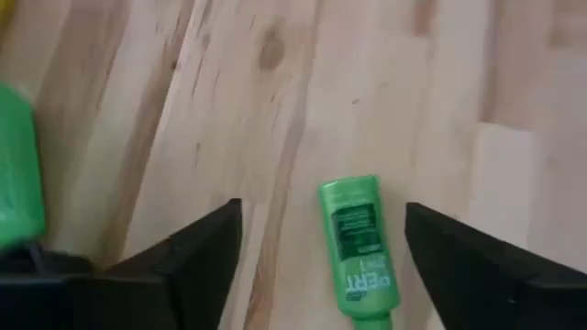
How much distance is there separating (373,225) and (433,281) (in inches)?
3.58

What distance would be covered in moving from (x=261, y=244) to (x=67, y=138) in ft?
0.52

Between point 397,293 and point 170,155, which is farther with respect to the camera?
point 170,155

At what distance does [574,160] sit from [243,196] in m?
0.24

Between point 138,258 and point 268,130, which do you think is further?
point 268,130

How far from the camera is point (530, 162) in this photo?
0.714ft

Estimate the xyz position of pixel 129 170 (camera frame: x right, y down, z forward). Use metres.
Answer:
(-0.117, 0.001, 0.208)

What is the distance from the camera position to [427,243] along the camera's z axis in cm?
8.8

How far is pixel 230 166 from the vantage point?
0.21m

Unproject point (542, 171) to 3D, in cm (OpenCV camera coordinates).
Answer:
(18.3, 0.3, 21.7)

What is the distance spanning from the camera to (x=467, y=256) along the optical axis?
0.230 ft

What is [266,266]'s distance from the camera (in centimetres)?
20.3

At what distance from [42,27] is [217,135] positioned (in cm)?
15.7

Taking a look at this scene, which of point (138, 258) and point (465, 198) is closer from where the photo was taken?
point (138, 258)

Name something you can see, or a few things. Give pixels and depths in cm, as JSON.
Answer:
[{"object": "bright green mini bottle", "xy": [358, 249], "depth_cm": 17.7}]

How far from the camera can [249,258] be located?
203mm

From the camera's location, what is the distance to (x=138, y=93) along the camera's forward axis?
0.22 m

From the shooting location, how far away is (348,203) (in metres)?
0.18
